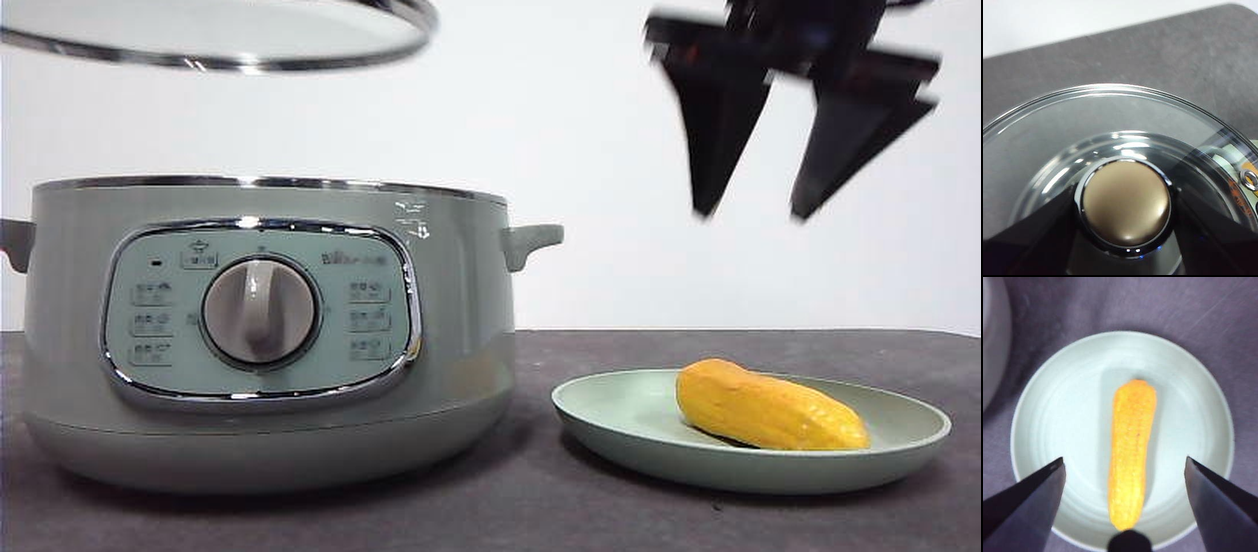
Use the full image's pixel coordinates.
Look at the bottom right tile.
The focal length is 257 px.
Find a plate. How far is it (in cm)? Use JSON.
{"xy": [1053, 415], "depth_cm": 25.4}
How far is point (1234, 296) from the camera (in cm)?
26.6
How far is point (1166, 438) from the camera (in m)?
0.256
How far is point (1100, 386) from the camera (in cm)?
25.6
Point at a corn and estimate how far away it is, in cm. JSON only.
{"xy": [1132, 449], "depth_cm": 21.9}
